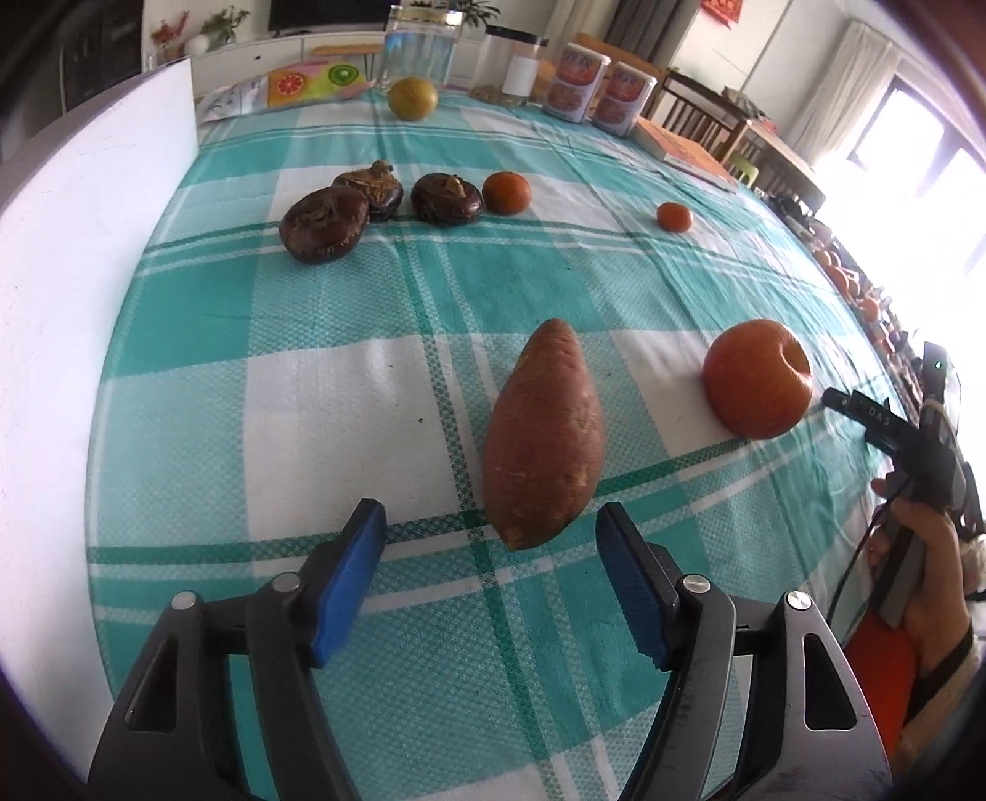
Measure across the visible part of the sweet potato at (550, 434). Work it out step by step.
Physical size ≈ 3.7 cm
Edges: (486, 433), (605, 435)
Size in the image = √((605 - 486)² + (435 - 433)²) = 119 px
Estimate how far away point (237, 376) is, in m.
0.129
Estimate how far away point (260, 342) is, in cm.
13.8
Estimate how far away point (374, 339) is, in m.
0.153
